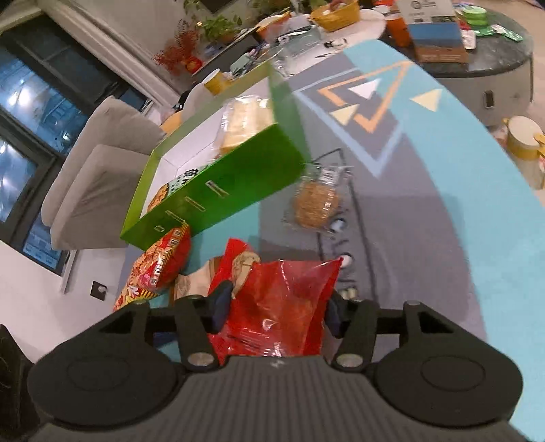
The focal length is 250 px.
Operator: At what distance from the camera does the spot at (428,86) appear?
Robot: 8.0 inches
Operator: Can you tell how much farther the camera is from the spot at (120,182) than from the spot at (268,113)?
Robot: 10.7 inches
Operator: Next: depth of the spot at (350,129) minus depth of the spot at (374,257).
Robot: 3.0 inches
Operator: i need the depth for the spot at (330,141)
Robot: 9.9 inches
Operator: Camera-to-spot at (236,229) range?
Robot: 10.8 inches
